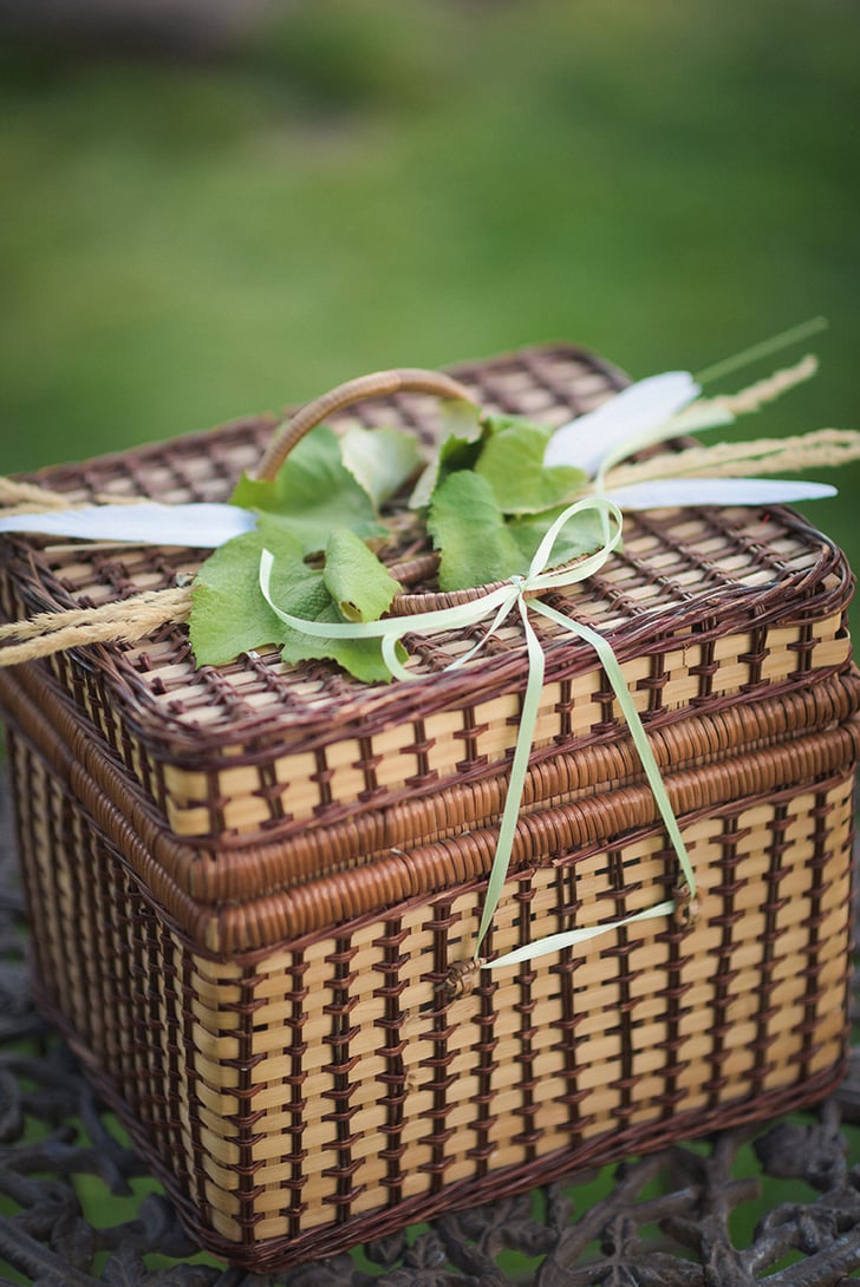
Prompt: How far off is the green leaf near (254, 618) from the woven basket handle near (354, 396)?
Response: 0.124 m

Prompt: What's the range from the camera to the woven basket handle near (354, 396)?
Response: 1.056 m

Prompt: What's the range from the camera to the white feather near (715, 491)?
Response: 1.070 m

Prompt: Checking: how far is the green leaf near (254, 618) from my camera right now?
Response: 0.994 m

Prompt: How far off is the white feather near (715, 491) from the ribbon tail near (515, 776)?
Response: 0.197 m

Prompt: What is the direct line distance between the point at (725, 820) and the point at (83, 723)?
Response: 0.275 m

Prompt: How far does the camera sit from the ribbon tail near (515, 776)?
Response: 0.947 m

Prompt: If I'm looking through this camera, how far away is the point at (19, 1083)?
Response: 1.134 m

